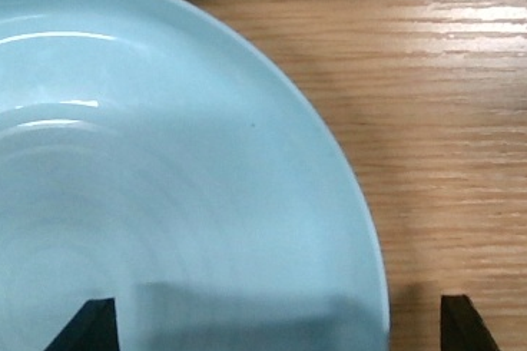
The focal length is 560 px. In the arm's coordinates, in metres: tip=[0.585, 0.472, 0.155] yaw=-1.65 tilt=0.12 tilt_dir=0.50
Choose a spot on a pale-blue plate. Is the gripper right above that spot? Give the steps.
Pale-blue plate: pixel (69, 189)
Where the gripper would land: (279, 307)
Offset right in the image ≈ -0.058 m
Offset up in the image ≈ 0.037 m
Image right, in the arm's axes = (cos(yaw), sin(yaw)) = (cos(-1.65), sin(-1.65)) = (-0.079, -0.997)
Image up, in the arm's axes = (-sin(yaw), cos(yaw)) = (0.997, -0.079)
Move = offset right × image right + offset up × image up = -0.058 × (-0.079, -0.997) + 0.037 × (0.997, -0.079) = (0.041, 0.055) m
New position = tip + move = (0.585, 0.472) + (0.041, 0.055) = (0.626, 0.527) m
Distance to move = √(0.041² + 0.055²) = 0.069 m
Lined up (within 0.02 m)? 0.069 ≥ 0.02, so no
